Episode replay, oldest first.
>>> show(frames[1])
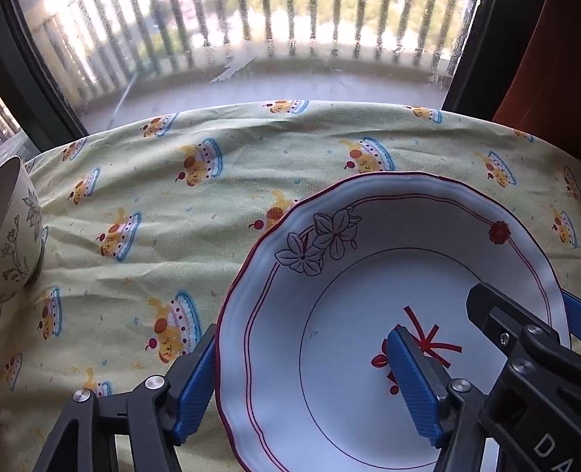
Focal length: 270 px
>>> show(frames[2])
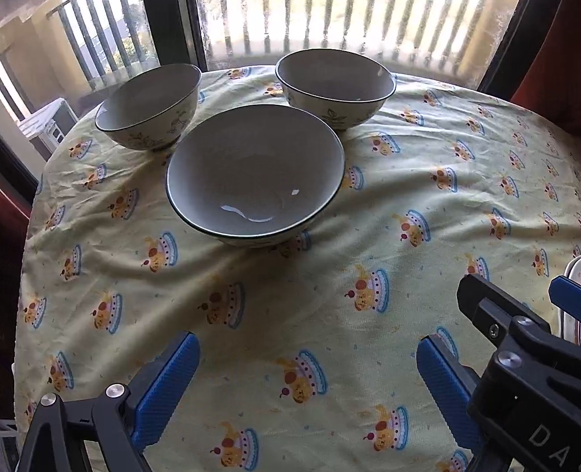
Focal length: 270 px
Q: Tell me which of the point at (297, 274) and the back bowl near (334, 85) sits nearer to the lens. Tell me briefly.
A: The point at (297, 274).
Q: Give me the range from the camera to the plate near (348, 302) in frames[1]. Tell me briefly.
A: Approximately 12.6 centimetres.
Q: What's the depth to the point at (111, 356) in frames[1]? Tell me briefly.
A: 12.6 centimetres, roughly.
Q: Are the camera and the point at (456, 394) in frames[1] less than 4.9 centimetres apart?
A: No.
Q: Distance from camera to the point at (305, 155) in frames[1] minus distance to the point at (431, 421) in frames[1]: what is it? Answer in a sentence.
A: The point at (305, 155) in frames[1] sits 12.0 centimetres further back.
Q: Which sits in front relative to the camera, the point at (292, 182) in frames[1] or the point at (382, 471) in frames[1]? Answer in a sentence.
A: The point at (382, 471) in frames[1] is nearer the lens.
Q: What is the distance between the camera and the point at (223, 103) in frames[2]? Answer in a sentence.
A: The depth is 32.3 centimetres.
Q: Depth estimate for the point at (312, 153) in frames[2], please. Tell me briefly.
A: 20.8 centimetres from the camera.
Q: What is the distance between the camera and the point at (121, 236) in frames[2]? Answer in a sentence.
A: It's about 23.7 centimetres away.
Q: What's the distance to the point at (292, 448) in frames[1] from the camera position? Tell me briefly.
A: Maybe 8.6 centimetres.
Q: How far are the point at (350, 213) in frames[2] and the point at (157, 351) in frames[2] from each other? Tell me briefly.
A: approx 20.4 centimetres
